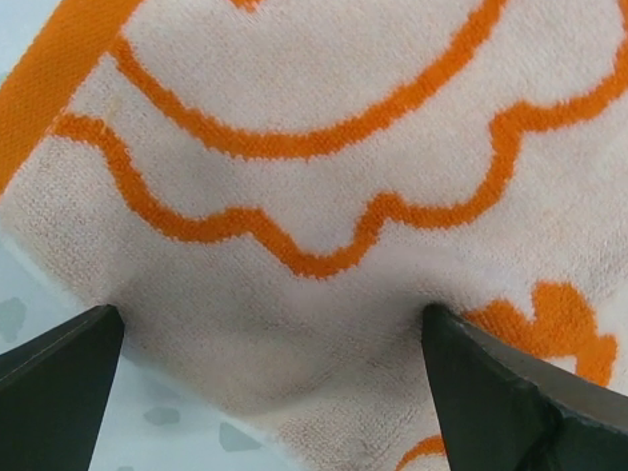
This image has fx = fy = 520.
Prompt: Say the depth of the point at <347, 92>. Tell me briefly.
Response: Roughly 13.0 cm.

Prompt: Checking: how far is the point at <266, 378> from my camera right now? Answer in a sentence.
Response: It's about 15.5 cm away.

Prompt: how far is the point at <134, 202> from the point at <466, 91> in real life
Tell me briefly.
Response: roughly 9.1 cm

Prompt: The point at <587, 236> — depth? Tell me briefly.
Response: About 14.5 cm from the camera.

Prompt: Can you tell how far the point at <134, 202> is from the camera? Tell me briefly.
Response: Around 13.7 cm.

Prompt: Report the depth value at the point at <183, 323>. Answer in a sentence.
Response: The point at <183, 323> sits about 14.8 cm away.

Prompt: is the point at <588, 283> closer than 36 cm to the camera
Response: Yes.

